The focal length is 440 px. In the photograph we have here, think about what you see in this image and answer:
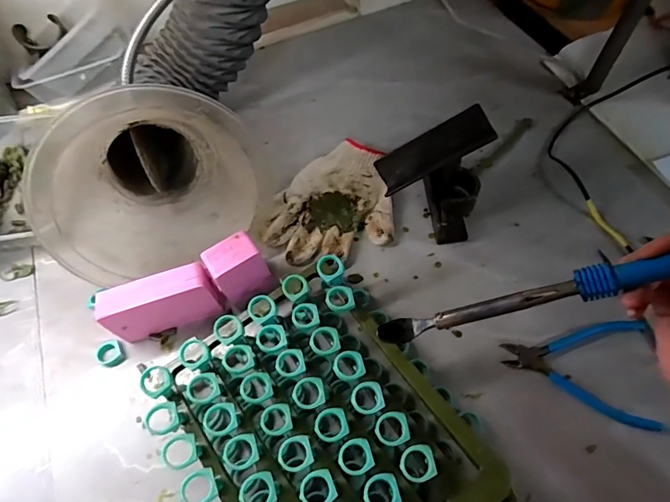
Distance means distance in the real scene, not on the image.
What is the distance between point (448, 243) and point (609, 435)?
255 millimetres

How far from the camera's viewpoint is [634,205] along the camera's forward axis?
1.766ft

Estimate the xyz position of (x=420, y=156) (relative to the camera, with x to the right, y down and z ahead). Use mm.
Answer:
(100, -110, 505)

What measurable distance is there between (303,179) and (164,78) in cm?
21.8

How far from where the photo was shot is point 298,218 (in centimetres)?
55.8

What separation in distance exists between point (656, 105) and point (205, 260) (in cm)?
61.6

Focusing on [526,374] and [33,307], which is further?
[33,307]

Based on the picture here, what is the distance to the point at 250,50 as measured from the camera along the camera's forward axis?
61.8 centimetres

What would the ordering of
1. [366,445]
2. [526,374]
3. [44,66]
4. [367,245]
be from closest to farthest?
[366,445]
[526,374]
[367,245]
[44,66]

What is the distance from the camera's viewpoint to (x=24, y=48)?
2.354ft

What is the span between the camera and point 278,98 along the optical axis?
0.715m

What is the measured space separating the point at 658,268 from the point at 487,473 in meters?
0.203

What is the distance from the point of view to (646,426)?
390 mm

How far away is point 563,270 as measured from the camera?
0.495 meters

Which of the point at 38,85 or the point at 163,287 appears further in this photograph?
the point at 38,85

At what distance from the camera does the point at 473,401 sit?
42.4 cm

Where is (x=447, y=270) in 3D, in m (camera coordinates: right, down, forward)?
(0.134, 0.023, 0.513)

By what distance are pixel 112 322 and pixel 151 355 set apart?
6.0 centimetres

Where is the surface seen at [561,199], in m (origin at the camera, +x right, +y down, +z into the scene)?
(0.290, -0.066, 0.545)

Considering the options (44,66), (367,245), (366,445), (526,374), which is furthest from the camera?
(44,66)

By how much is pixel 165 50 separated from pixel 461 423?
568 mm

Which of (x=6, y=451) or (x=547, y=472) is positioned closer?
(x=547, y=472)

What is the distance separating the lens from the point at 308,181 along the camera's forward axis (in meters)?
0.585
